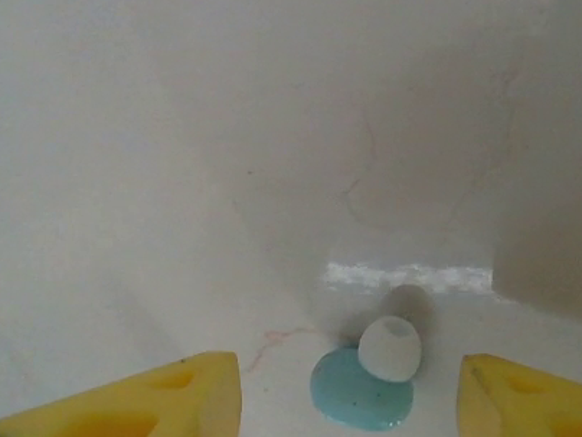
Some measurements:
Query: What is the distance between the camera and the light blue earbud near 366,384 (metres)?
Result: I'd say 0.111 metres.
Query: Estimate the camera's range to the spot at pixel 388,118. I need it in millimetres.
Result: Roughly 95 millimetres.
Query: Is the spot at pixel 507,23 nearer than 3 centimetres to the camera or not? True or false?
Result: False
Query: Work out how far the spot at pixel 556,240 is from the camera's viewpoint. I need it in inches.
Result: I'd estimate 3.6 inches.
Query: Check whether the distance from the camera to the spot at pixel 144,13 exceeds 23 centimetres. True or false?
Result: False
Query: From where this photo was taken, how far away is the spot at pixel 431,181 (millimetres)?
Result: Roughly 96 millimetres.
